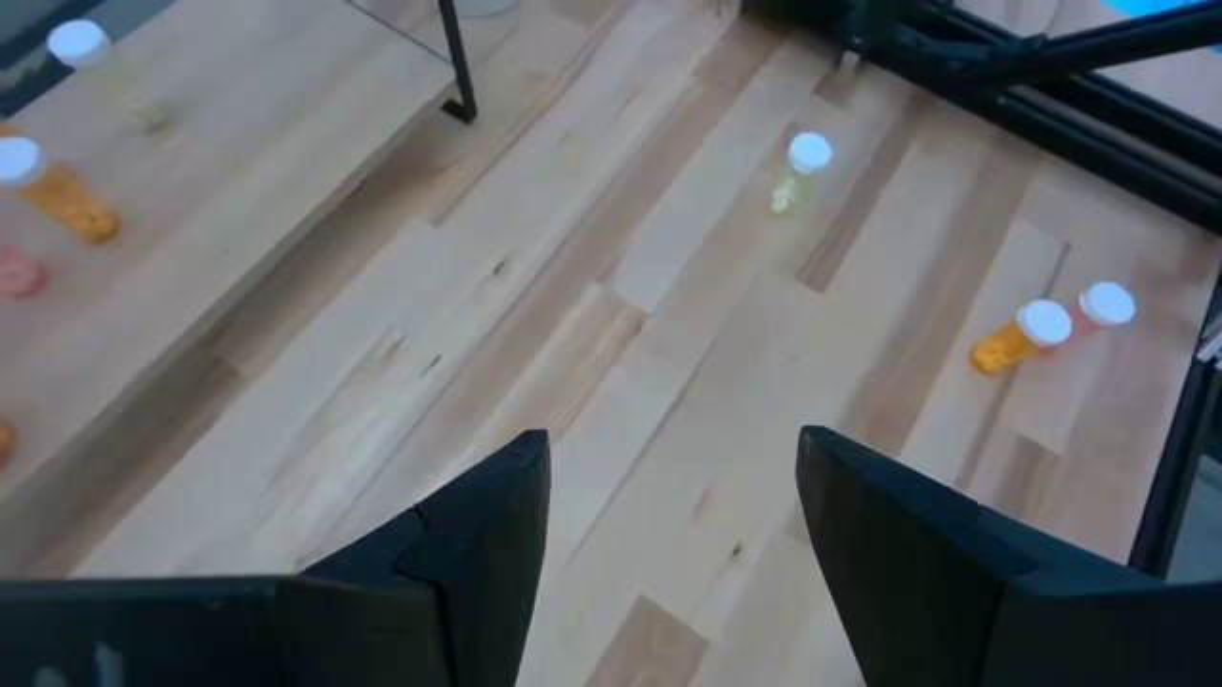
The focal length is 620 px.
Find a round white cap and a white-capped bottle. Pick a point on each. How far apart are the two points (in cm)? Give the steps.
Round white cap: pixel (1045, 323), depth ≈ 34.9 cm
White-capped bottle: pixel (795, 191), depth ≈ 44.6 cm
Offset in the image plane ≈ 15.2 cm
Depth offset = 44.6 - 34.9 = 9.7 cm
Straight-line distance = sqrt(offset in the image plane^2 + depth offset^2) = sqrt(15.2^2 + 9.7^2) = 18.0 cm
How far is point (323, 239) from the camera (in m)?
0.416
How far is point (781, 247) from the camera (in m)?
0.434
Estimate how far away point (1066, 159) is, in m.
0.476
